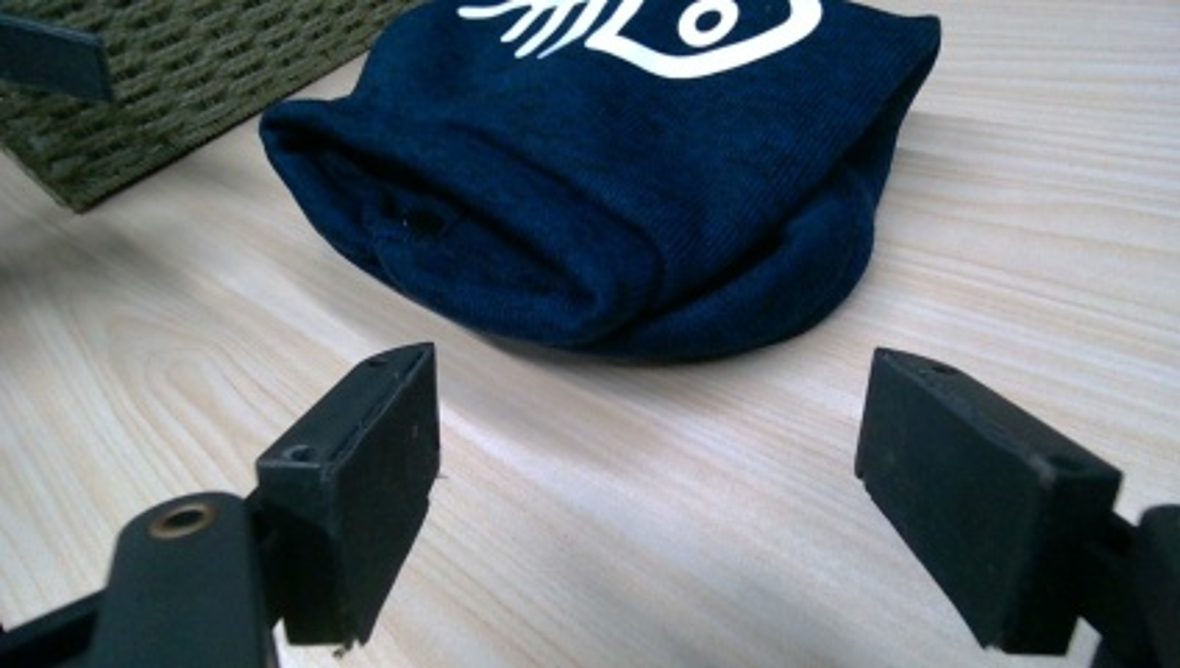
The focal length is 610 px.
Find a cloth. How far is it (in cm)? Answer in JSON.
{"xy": [591, 168], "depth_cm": 17.0}
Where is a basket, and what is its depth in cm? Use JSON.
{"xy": [207, 57], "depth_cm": 32.6}
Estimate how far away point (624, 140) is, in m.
0.18
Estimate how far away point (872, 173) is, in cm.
18.9
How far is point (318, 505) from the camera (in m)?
0.06
